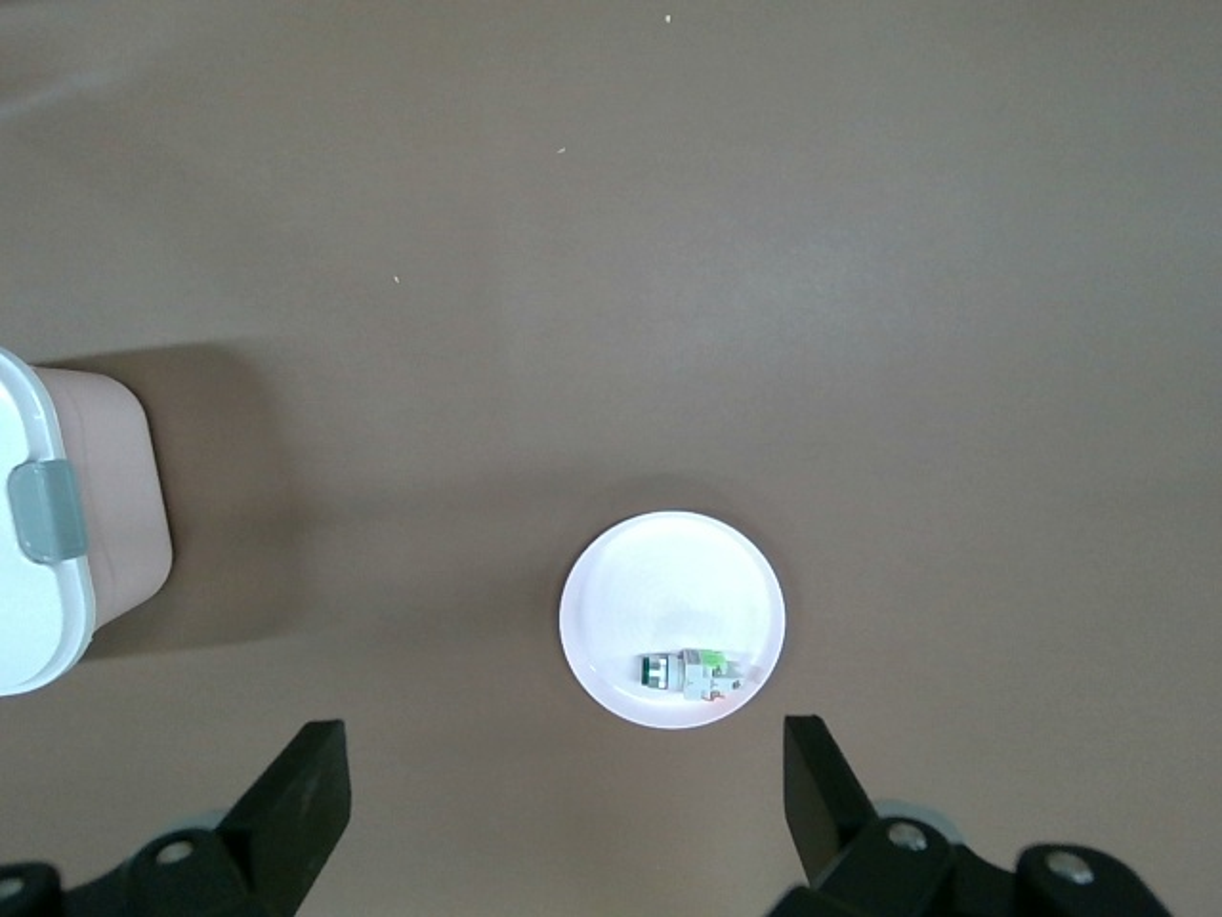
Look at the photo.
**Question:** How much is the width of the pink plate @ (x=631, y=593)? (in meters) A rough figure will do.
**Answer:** 0.19

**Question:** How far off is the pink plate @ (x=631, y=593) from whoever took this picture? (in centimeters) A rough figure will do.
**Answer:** 61

